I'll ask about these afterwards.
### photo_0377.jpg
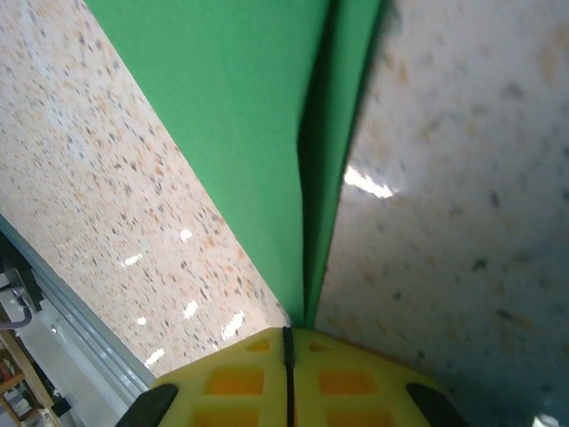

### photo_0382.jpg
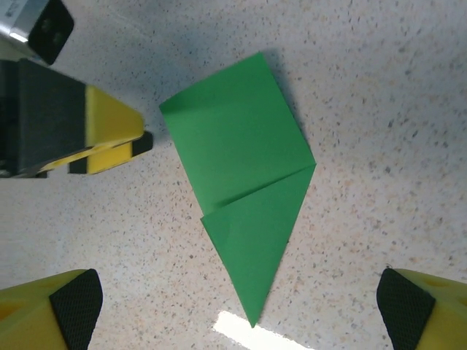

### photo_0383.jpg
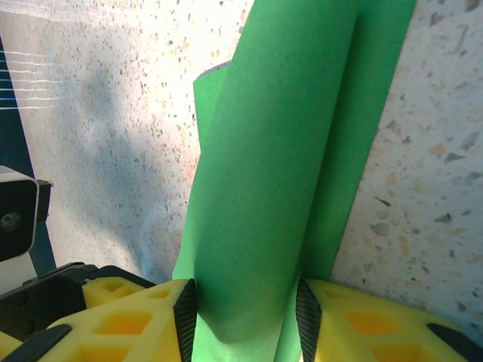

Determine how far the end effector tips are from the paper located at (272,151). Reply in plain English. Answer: The fingertips are 0.050 metres from the paper located at (272,151).
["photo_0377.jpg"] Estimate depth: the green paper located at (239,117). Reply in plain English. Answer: That's 0.076 metres.
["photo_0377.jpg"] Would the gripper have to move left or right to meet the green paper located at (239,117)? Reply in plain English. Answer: The answer is left.
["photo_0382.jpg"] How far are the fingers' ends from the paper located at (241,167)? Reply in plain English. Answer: I estimate 0.145 metres.
